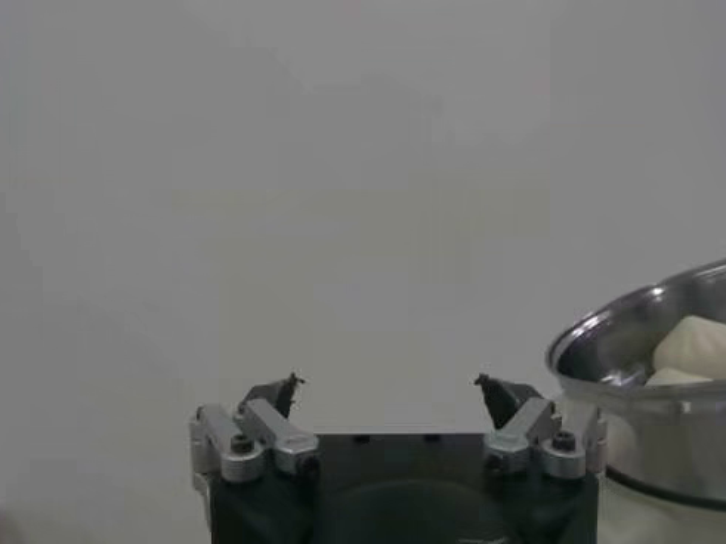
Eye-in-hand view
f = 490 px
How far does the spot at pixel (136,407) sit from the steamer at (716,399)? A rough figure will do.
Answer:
25 inches
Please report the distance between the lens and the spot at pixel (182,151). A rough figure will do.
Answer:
24 inches
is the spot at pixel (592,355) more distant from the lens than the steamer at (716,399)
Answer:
yes
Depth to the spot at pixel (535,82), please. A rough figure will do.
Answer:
24 inches
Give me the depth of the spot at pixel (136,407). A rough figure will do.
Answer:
25 inches
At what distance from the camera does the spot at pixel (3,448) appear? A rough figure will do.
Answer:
25 inches
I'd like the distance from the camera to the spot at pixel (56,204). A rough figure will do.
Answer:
24 inches
